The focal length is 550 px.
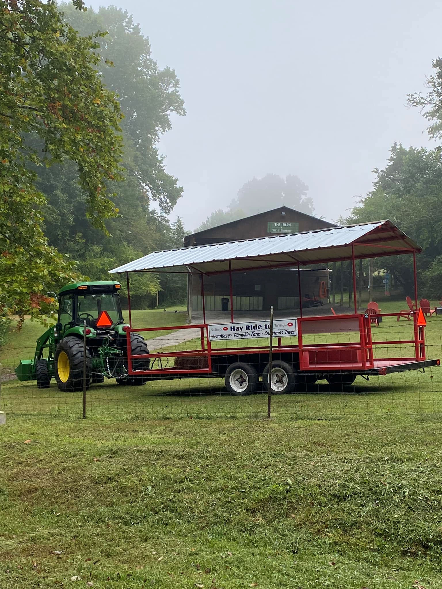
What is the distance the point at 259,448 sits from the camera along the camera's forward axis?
5883 mm

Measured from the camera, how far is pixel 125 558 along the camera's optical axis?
13.3 feet

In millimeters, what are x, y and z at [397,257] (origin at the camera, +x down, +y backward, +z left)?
(-2498, -37188, -12021)

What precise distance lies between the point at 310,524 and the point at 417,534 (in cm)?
80

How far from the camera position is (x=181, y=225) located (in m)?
59.5

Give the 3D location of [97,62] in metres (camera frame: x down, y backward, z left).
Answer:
(-6.31, -14.84, 3.34)

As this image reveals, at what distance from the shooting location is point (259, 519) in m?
4.51

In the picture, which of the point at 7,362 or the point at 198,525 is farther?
the point at 7,362

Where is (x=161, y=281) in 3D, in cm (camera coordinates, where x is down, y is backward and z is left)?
(-117, -4762, 516)

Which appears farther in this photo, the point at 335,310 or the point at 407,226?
the point at 407,226

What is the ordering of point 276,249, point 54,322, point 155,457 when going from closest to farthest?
point 155,457, point 276,249, point 54,322

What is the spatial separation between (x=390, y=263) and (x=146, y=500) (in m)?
34.8

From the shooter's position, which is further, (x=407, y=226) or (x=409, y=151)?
(x=409, y=151)

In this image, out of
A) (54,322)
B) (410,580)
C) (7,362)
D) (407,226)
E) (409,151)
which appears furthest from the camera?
(409,151)

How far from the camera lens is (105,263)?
38.3 m

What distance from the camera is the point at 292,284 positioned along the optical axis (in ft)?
115

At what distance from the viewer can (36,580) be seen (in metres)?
3.75

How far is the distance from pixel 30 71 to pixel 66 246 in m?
27.4

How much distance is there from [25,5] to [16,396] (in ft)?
32.5

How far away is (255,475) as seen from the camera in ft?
17.0

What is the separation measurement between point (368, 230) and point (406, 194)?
34.8 m

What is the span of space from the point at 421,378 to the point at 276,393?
3.21 meters

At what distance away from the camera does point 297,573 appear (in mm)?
3746
